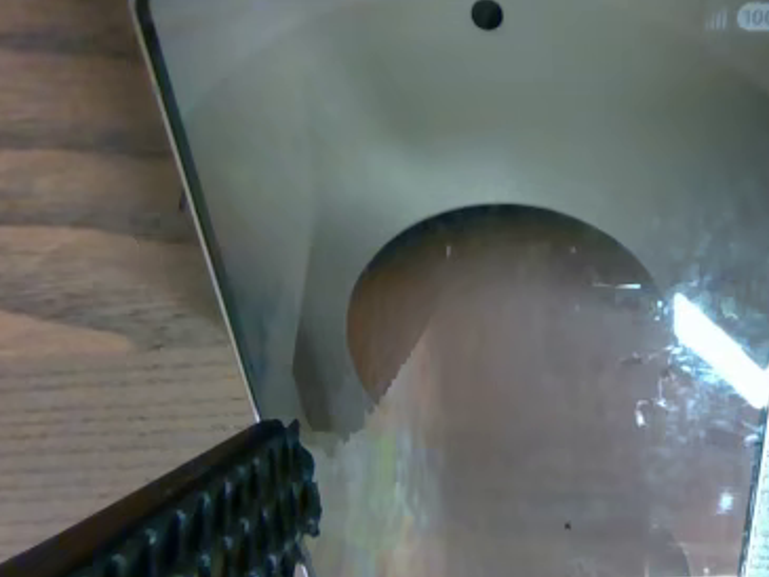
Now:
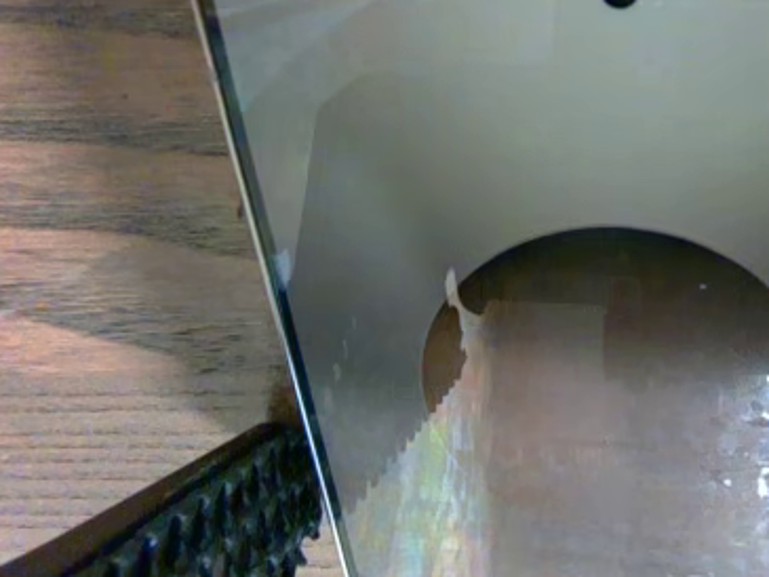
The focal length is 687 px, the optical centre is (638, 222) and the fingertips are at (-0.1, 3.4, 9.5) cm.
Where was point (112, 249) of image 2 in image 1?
[65, 241]
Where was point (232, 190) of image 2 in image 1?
[174, 187]
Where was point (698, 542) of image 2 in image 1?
[593, 471]
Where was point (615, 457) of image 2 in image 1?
[517, 403]
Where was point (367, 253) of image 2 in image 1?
[293, 235]
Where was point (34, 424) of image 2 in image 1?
out of view
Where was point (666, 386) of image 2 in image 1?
[554, 338]
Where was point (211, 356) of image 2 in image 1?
[159, 334]
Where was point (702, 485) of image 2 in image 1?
[590, 420]
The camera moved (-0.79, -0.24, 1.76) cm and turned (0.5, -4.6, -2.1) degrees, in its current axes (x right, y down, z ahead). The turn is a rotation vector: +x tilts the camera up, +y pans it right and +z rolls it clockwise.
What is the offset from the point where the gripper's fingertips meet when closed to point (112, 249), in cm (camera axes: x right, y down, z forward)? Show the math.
Match in image 1: (65, 241)
Lens distortion: small
Without the rotation = (65, 241) rotated by (-0.5, 4.6, 2.1) degrees = (152, 227)
Disparity in x = 152 − 112 = 40 px
Pixels from centre = 152 − 638 = -486 px
Depth = (focal length × move right − pixels from centre × move ahead) ÷ disparity = (687 × (-0.79) − (-486) × 1.76) ÷ 40 = (-542.73 − (-855.36)) ÷ 40 = 312.63 ÷ 40 = 7.8 cm
Right of the camera = (x − centre x) × depth ÷ focal length = (112 − 638) × 7.8 ÷ 687 = -6.0 cm
Down from the camera = (y − centre y) × depth ÷ focal length = (249 − 222) × 7.8 ÷ 687 = 0.3 cm
Offset = (right, down, depth) − fingertips = (-6.0, 0.3, 7.8) − (-0.1, 3.4, 9.5) = (-5.9, -3.1, -1.7) cm
Would the fingertips close on that exact spot? no
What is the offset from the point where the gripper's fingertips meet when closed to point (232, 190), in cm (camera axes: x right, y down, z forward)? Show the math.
Match in image 1: (174, 187)
Lens distortion: small, but the parallax is too slight for a reliable depth
Depth by eye ≈ 7.7 cm
Right of the camera = (x − centre x) × depth ÷ focal length = (232 − 638) × 7.7 ÷ 687 = -4.6 cm
Down from the camera = (y − centre y) × depth ÷ focal length = (190 − 222) × 7.7 ÷ 687 = -0.4 cm
Offset = (right, down, depth) − fingertips = (-4.6, -0.4, 7.7) − (-0.1, 3.4, 9.5) = (-4.5, -3.8, -1.8) cm
Would the fingertips close on that exact spot? no
